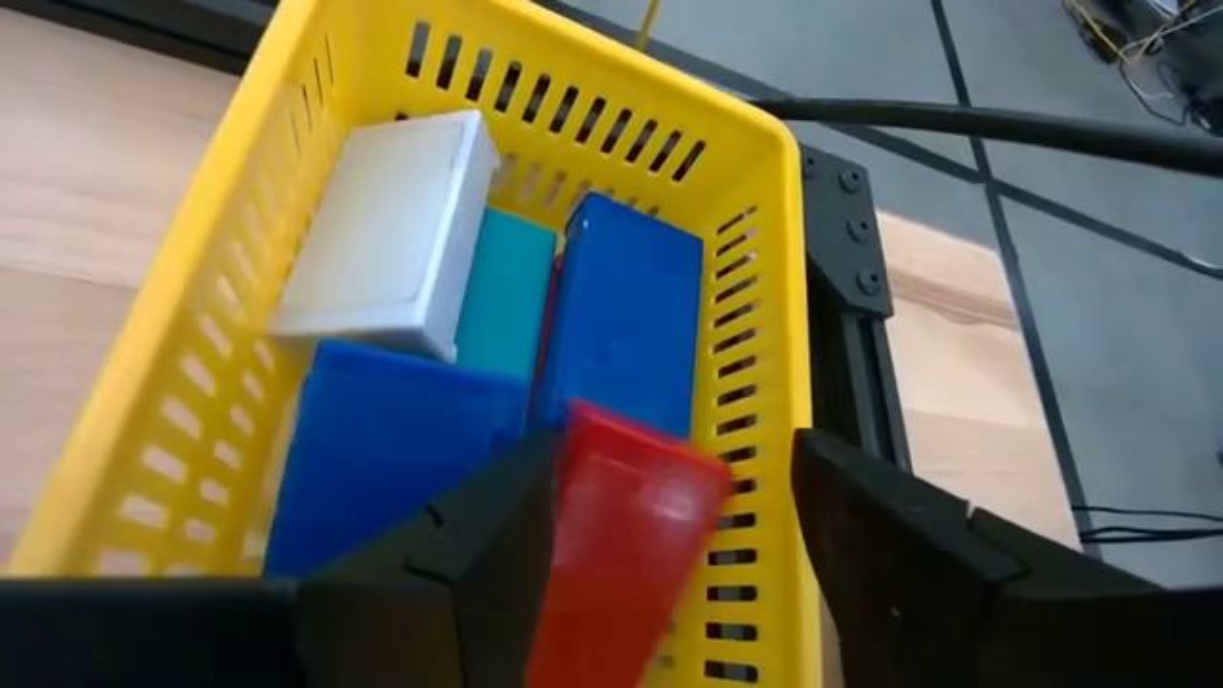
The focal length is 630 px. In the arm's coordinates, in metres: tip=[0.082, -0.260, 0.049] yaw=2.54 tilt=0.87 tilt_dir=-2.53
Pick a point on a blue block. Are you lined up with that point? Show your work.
Blue block: pixel (625, 308)
Where the gripper would land if lowered vertically: (646, 473)
Gap right in the picture ≈ 0.001 m
Gap up in the picture ≈ 0.042 m
Picture right, in the arm's axes = (cos(yaw), sin(yaw)) = (cos(2.54), sin(2.54)) = (-0.824, 0.566)
Picture up, in the arm's axes = (-sin(yaw), cos(yaw)) = (-0.566, -0.824)
Move = gap right × picture right + gap up × picture up = 0.001 × (-0.824, 0.566) + 0.042 × (-0.566, -0.824) = (-0.025, -0.034) m
Goal = tip + move = (0.082, -0.260) + (-0.025, -0.034) = (0.057, -0.294) m
Length of the move = √((-0.025)² + (-0.034)²) = 0.042 m
Lined up (within 0.02 m)? 0.042 ≥ 0.02, so no
